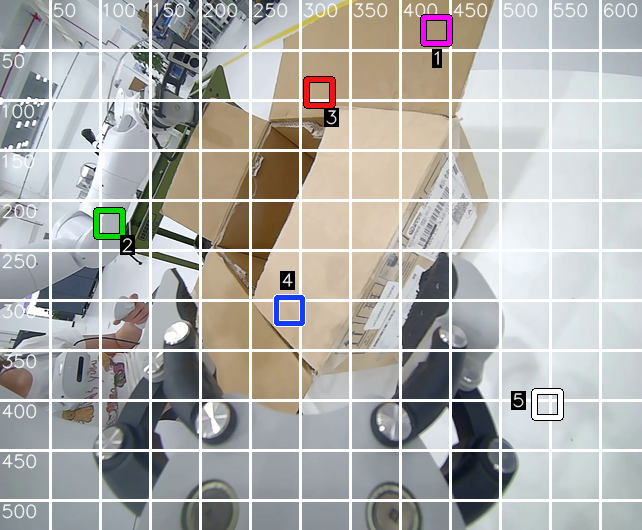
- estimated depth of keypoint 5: 199 millimeters
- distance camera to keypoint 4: 234 millimeters
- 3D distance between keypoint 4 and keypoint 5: 264 millimeters
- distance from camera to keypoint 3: 286 millimeters
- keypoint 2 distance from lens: 503 millimeters
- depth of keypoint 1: 174 millimeters
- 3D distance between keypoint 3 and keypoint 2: 511 millimeters
